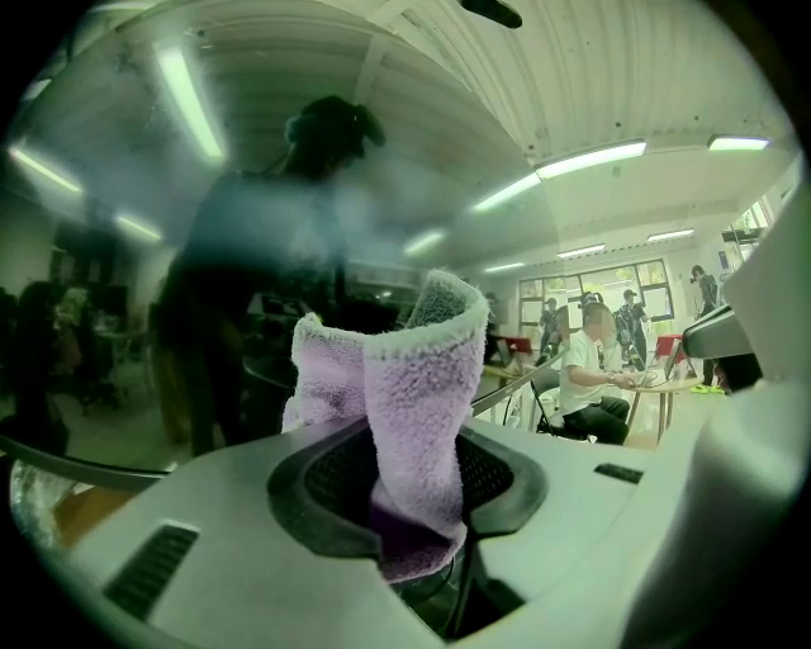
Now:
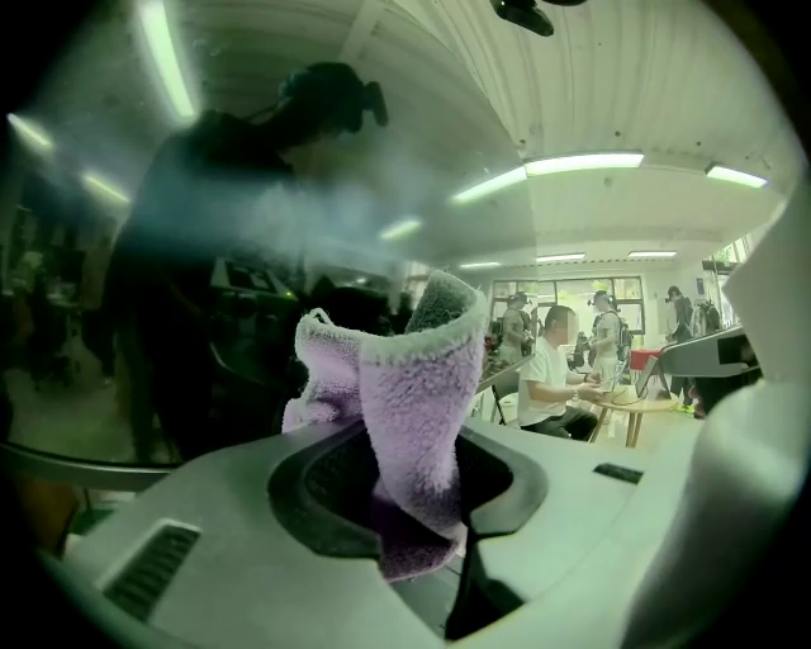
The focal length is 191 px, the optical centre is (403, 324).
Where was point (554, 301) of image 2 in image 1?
[581, 294]
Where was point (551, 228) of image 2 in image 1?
[569, 223]
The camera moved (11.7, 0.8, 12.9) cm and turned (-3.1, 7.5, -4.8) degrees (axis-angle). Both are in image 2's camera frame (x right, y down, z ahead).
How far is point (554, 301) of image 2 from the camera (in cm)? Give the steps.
In image 1: (581, 294)
Lens distortion: too large to triangulate
Depth by eye ≈ 469.8 cm
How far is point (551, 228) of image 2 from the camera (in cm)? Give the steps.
In image 1: (569, 223)
Lens distortion: too large to triangulate
Depth by eye ≈ 281.1 cm
